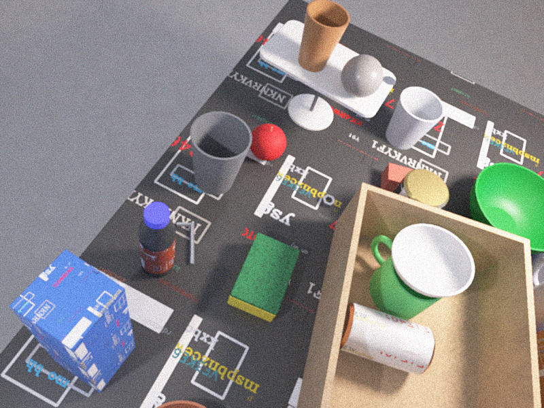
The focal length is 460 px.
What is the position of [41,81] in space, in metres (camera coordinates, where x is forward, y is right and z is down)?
(1.691, -0.850, -0.451)

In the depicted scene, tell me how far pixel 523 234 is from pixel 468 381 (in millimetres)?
308

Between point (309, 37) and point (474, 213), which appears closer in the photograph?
point (309, 37)

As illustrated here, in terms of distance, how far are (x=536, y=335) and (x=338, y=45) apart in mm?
557

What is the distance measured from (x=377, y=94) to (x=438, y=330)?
39.0 centimetres

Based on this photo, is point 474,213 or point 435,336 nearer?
point 435,336

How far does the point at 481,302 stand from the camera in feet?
2.371

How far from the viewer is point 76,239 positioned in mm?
1407

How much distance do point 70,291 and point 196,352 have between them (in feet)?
0.808

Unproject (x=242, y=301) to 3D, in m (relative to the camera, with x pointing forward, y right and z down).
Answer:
(0.627, -0.041, 0.134)

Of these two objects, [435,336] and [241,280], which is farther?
[435,336]

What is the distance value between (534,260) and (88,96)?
153.4cm

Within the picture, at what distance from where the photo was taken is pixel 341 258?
2.082ft

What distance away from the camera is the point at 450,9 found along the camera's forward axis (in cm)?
251.9

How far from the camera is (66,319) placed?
396 millimetres

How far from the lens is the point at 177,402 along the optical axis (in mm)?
535

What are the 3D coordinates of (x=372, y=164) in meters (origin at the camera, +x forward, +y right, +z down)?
(0.846, 0.185, -0.074)

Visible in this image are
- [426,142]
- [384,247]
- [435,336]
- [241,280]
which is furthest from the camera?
[426,142]

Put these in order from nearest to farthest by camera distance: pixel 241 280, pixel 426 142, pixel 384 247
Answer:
pixel 241 280
pixel 384 247
pixel 426 142

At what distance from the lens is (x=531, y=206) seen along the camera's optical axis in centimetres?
83.8

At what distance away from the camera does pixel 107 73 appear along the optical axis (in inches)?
69.98

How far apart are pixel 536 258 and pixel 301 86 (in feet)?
1.760

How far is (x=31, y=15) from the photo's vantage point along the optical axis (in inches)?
73.03
